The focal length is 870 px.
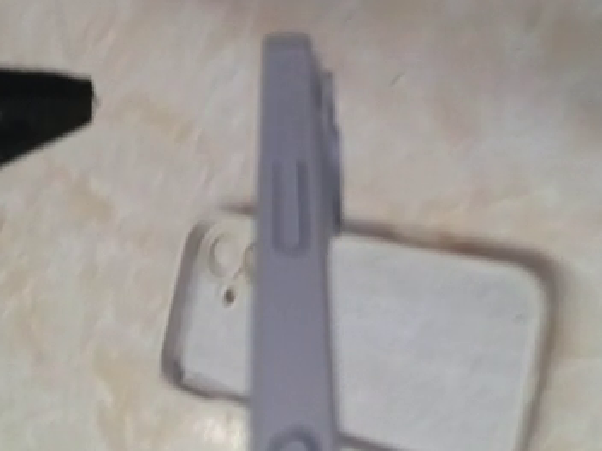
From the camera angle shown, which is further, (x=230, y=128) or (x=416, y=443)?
(x=230, y=128)

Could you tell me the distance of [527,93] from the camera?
29.6cm

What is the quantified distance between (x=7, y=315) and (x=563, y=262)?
10.70 inches

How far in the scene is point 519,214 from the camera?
0.953 feet

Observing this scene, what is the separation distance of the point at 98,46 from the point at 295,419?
37.7 cm

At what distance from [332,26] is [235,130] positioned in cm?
6.0

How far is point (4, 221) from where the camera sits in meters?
0.433

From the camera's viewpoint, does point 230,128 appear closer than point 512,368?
No

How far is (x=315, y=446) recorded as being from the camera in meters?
0.069

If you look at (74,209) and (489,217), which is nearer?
(489,217)

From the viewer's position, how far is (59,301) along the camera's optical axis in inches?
15.77

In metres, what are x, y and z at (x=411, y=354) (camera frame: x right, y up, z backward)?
(0.038, -0.045, -0.302)

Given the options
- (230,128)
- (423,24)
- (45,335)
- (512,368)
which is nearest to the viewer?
(512,368)

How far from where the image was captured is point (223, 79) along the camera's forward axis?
1.218 ft

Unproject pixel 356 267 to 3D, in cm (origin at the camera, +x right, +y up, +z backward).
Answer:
(2.0, -1.5, -32.0)

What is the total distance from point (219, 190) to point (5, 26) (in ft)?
0.634

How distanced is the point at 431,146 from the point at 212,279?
0.348ft

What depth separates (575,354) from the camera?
0.272 metres

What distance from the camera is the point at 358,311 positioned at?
1.039ft

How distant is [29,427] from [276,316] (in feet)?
1.153

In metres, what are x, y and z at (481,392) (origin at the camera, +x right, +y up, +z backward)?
(0.060, -0.056, -0.287)

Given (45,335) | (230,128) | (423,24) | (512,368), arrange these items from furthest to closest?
(45,335), (230,128), (423,24), (512,368)

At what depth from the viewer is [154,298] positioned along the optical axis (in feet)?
1.212
